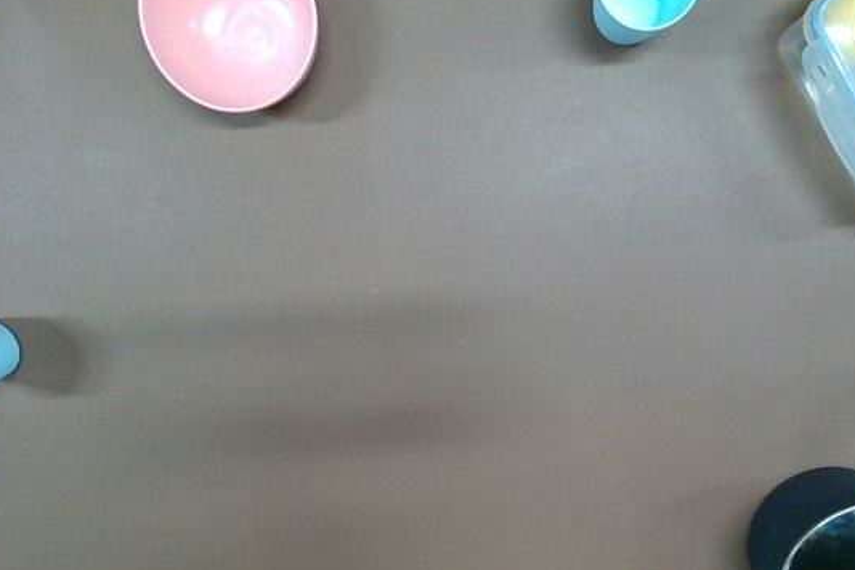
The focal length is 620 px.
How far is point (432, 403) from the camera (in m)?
0.591
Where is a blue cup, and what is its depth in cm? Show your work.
Position in the image: (639, 4)
Endpoints: (594, 10), (688, 10)
Size in pixels = 688 - 594 = 94 px
Real size ≈ 7.0 cm
Depth = focal length * real size / size in pixels = 620 * 7.0 / 94 = 46.2 cm
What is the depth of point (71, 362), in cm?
58.6
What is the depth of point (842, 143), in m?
0.492
